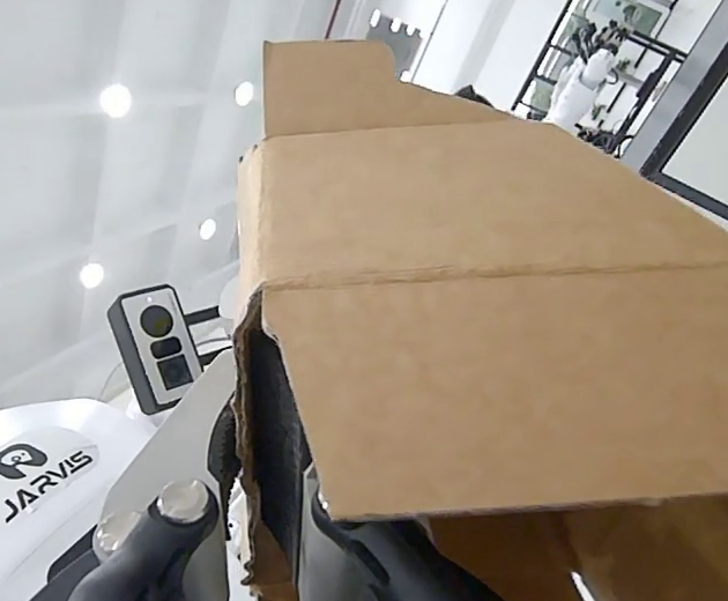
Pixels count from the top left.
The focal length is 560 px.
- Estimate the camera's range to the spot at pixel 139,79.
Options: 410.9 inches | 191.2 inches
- 191.2 inches
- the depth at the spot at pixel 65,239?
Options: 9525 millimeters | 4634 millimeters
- 4634 millimeters
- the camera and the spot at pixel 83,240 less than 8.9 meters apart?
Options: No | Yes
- Yes
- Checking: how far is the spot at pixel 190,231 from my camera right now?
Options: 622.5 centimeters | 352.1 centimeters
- 622.5 centimeters
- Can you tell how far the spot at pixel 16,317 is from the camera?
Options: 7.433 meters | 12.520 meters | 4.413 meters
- 4.413 meters
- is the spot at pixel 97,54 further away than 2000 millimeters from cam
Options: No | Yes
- Yes
